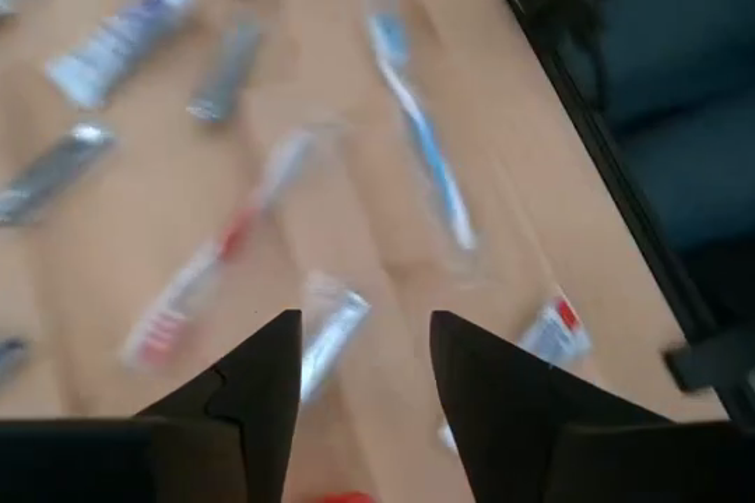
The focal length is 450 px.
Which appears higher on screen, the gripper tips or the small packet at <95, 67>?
The small packet at <95, 67> is higher in the image.

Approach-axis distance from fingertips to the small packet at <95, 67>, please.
Around 199 mm forward.

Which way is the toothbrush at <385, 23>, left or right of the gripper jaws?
From what I can see, right.

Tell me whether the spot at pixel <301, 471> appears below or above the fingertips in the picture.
In the picture, the spot at pixel <301, 471> is below the fingertips.

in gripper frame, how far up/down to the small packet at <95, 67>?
It's 70 mm up.

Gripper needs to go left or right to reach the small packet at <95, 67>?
For the small packet at <95, 67>, it's left.

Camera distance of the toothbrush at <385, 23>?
About 290 mm.

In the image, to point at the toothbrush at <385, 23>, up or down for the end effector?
In the picture, up.

